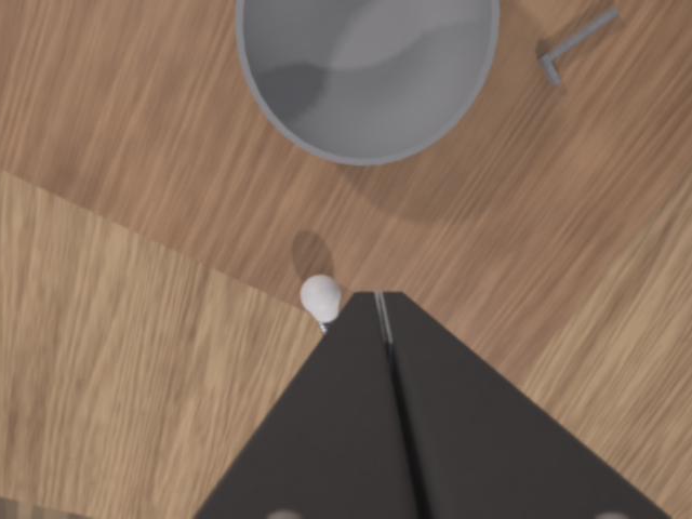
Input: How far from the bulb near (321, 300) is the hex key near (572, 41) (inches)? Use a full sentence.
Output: The hex key near (572, 41) and the bulb near (321, 300) sit about 6.6 in from each other.
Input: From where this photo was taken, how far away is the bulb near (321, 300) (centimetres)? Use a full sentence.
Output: In this image, the depth of the bulb near (321, 300) is roughly 22.7 cm.
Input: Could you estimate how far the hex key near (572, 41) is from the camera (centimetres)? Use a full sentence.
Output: In camera coordinates, the hex key near (572, 41) has a depth of 20.5 cm.
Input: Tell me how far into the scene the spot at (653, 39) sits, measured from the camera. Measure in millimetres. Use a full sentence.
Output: The spot at (653, 39) has a depth from the camera of 211 mm.
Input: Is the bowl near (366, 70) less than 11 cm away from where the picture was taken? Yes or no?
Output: no
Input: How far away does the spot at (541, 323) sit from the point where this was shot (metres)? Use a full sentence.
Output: Looking through the camera, the spot at (541, 323) is about 0.262 m away.
